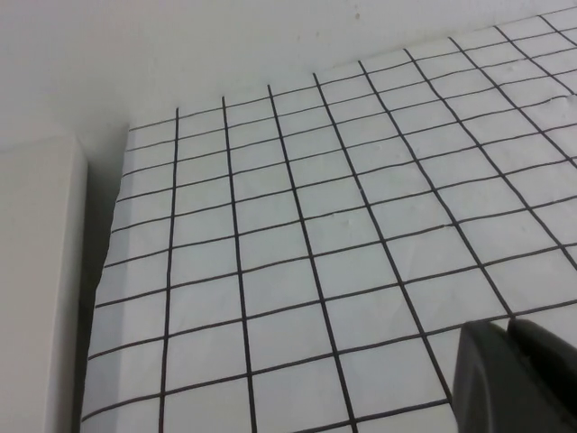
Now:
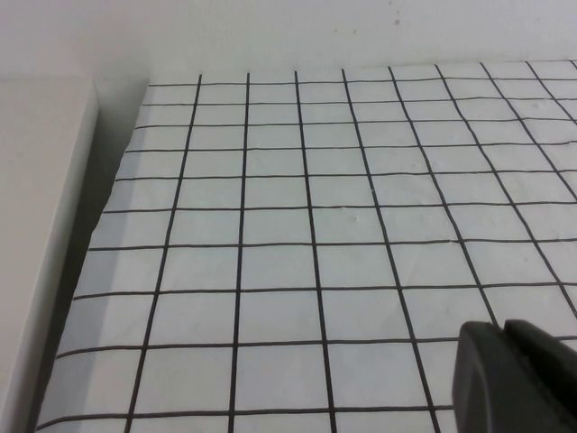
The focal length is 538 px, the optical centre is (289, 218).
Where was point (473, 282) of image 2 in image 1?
[474, 263]
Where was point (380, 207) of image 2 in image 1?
[371, 206]
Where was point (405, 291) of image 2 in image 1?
[407, 286]
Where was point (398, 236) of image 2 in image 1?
[392, 232]
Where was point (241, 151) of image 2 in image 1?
[227, 177]
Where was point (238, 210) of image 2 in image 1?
[232, 237]
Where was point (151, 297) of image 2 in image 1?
[161, 342]
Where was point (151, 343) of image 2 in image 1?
[167, 388]
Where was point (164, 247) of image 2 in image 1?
[166, 289]
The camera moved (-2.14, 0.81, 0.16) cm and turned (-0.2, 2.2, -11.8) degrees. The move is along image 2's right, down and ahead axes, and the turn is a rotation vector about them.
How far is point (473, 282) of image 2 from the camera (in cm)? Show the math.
In image 1: (474, 263)
Lens distortion: small
Corrected for the turn = (474, 263) rotated by (0.2, -2.2, 11.8) degrees = (439, 295)
Parallax in x = 439 − 473 = -34 px
Pixels from centre = 439 − 289 = 150 px
Depth = (focal length × move right − pixels from centre × move ahead) / parallax = (538 × (-2.14) − 150 × 0.16) / (-34) = (-1151.32 − 24) / (-34) = -1175.32 / (-34) = 34.6 cm
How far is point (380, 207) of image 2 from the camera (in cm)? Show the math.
In image 1: (371, 206)
Lens distortion: small
Corrected for the turn = (371, 206) rotated by (0.2, -2.2, 11.8) degrees = (351, 219)
Parallax in x = 351 − 380 = -29 px
Pixels from centre = 351 − 289 = 62 px
Depth = (focal length × move right − pixels from centre × move ahead) / parallax = (538 × (-2.14) − 62 × 0.16) / (-29) = (-1151.32 − 9.92) / (-29) = -1161.24 / (-29) = 40.0 cm
